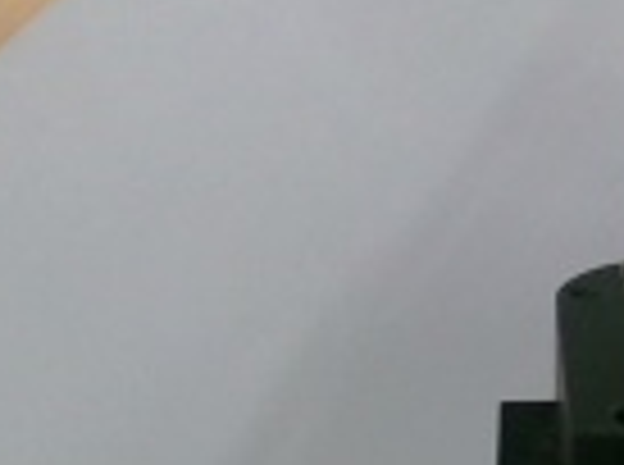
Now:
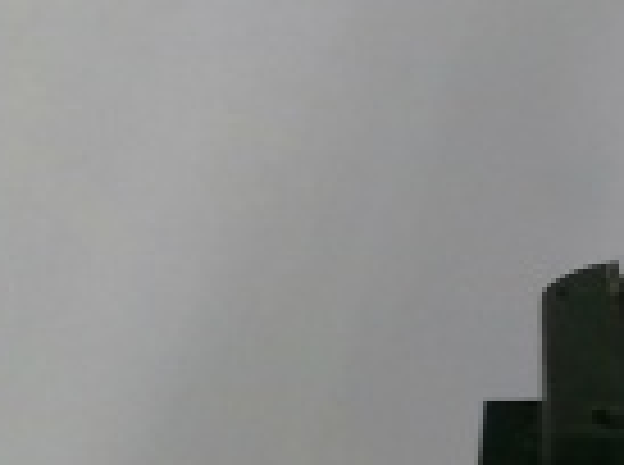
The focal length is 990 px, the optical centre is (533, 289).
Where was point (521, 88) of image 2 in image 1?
out of view
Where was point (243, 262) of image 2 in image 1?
[480, 142]
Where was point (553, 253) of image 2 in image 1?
out of view
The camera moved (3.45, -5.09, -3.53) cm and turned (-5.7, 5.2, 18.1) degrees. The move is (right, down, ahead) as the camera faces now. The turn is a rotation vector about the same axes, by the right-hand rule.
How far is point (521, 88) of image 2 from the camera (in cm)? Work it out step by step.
Same point in image 1: out of view, so can't triangulate
Estimated depth ≈ 31.5 cm
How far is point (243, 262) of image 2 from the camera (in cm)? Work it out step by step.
Same point in image 1: (480, 142)
Lens distortion: small
Corrected for the turn = (480, 142) rotated by (5.7, -5.2, -18.1) degrees = (328, 78)
Shift in y = 78 - 262 = -184 px
Pixels from centre = 78 - 289 = -211 px
Depth = (focal length * move down - pixels from centre * move ahead) / shift = (990 * (-5.09) - (-211) * (-3.53)) / (-184) = (-5039.1 - 744.83) / (-184) = -5783.93 / (-184) = 31.4 cm
